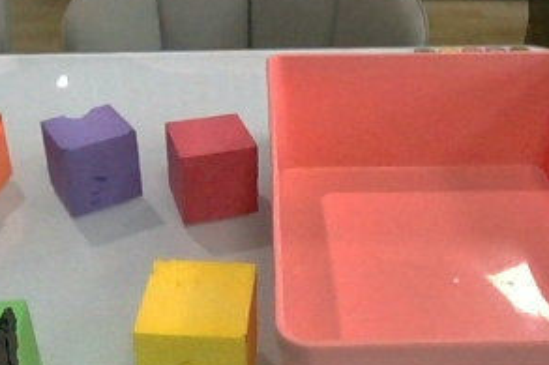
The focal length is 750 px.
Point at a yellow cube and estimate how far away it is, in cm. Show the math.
Position in the image: (193, 328)
Opposite edges: (133, 336), (255, 341)
Size in the image = √((255 - 133)² + (341 - 336)²) = 122 px
True size ≈ 6.3 cm
Distance = focal length · true size / size in the image = 750 · 6.3 / 122 = 38.7 cm
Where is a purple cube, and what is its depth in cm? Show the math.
Position in the image: (94, 146)
Opposite edges: (83, 116), (106, 207)
Size in the image = √((106 - 83)² + (207 - 116)²) = 94 px
True size ≈ 7.5 cm
Distance = focal length · true size / size in the image = 750 · 7.5 / 94 = 59.8 cm
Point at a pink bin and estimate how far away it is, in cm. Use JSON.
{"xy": [482, 218], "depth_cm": 57.7}
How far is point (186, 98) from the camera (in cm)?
77.9
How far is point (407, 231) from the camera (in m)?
0.57
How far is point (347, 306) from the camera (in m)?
0.49
